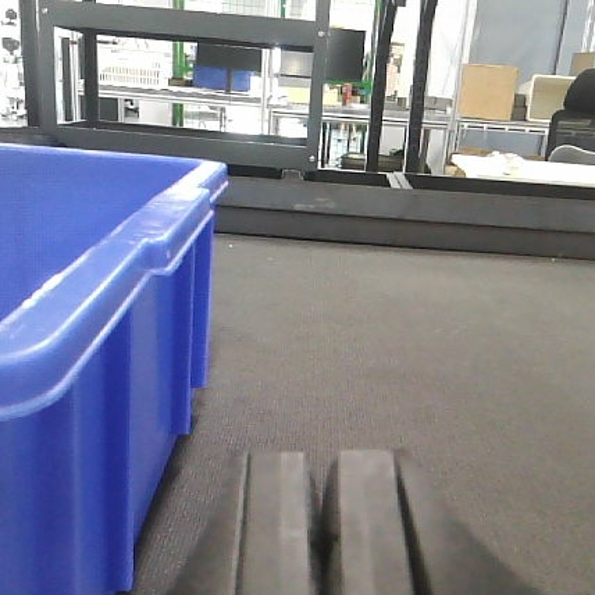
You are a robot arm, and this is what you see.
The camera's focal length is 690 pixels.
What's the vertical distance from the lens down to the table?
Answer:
About 24cm
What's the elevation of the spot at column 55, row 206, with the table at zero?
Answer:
About 14cm
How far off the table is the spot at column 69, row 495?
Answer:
About 11cm
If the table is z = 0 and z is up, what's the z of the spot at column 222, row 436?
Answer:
About 0cm
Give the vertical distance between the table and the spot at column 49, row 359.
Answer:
About 17cm
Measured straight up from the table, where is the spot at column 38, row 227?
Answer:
About 12cm
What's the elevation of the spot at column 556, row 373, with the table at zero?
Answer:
About 0cm
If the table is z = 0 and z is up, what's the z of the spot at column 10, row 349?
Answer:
About 17cm
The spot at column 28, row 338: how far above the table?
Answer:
About 17cm
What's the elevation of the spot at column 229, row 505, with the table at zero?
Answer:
About 18cm
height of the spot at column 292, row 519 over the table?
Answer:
About 18cm
